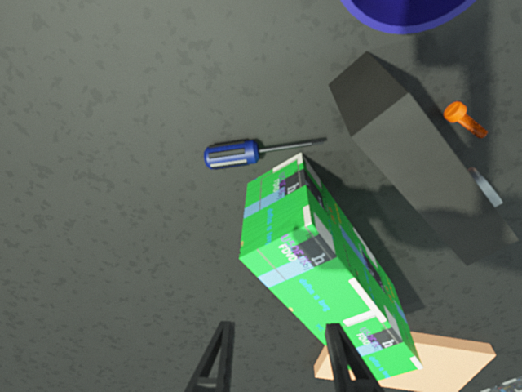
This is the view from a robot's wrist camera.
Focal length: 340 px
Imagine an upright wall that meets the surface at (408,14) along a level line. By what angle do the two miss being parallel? 6°.
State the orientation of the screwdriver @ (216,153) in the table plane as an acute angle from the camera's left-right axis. 10°.
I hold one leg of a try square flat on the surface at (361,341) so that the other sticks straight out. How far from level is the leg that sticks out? 90°.
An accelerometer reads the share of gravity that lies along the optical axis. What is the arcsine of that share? 55°.
